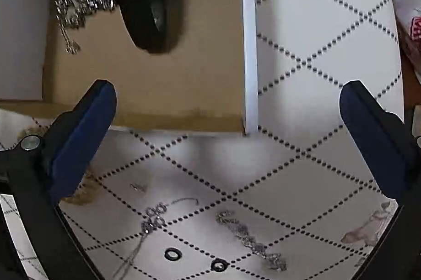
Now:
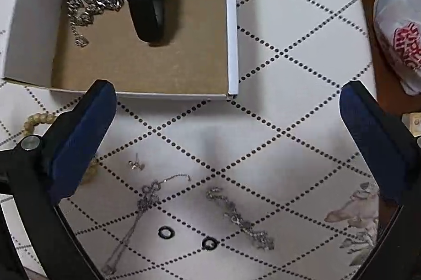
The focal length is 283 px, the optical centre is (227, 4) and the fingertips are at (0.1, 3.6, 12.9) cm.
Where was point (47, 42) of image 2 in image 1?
[33, 49]
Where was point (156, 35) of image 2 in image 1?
[156, 41]
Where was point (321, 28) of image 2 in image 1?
[349, 32]
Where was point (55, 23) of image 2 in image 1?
[42, 27]
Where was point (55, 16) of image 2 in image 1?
[42, 18]
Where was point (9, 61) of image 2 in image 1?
out of view
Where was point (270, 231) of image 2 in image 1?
[283, 253]
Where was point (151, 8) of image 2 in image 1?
[148, 12]
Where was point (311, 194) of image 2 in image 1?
[328, 216]
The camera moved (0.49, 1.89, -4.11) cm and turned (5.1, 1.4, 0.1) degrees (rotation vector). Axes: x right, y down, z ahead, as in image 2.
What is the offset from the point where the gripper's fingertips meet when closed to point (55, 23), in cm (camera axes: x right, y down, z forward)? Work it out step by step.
Match in image 1: (42, 27)
Lens distortion: significant, but it mostly cancels in the depth
With the camera's turn undone = (42, 27) rotated by (-5.1, -1.4, -0.1) degrees = (30, 54)
Disparity in y = 54 - 23 = 31 px
Pixels from centre = 54 - 4 = 50 px
Depth = (focal length * move down - pixels from centre * move ahead) / disparity = (283 * 1.89 - 50 * (-4.11)) / 31 = (534.87 - (-205.5)) / 31 = 740.37 / 31 = 23.9 cm
Right of the camera ≈ -16.7 cm
Down from the camera ≈ 1.9 cm
Offset = (right, down, depth) - fingertips = (-16.7, 1.9, 23.9) - (0.1, 3.6, 12.9) = (-16.8, -1.7, 11.0) cm
Between the fingers? no
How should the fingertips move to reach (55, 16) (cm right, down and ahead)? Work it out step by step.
Match in image 1: (42, 18)
Lens distortion: significant, but it mostly cancels in the depth
With the camera's turn undone = (42, 18) rotated by (-5.1, -1.4, -0.1) degrees = (30, 44)
Disparity in y = 44 - 16 = 28 px
Pixels from centre = 44 - 4 = 40 px
Depth = (focal length * move down - pixels from centre * move ahead) / disparity = (283 * 1.89 - 40 * (-4.11)) / 28 = (534.87 - (-164.4)) / 28 = 699.27 / 28 = 25.0 cm
Right of the camera ≈ -17.5 cm
Down from the camera ≈ 1.2 cm
Offset = (right, down, depth) - fingertips = (-17.5, 1.2, 25.0) - (0.1, 3.6, 12.9) = (-17.6, -2.4, 12.1) cm
Between the fingers? no
